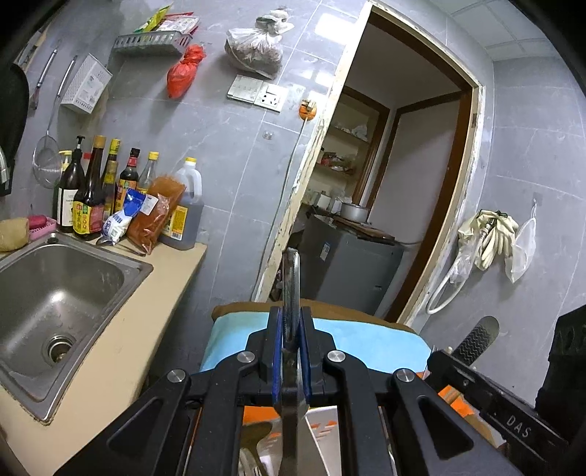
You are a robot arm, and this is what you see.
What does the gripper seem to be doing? Handling a metal utensil at a white holder
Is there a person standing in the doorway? No, nobody is standing in the doorway.
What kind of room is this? A kitchen with grey tiled walls
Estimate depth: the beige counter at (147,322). 294mm.
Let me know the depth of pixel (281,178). 656mm.
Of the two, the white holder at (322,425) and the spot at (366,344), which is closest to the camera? The white holder.
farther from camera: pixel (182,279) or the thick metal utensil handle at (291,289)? Pixel (182,279).
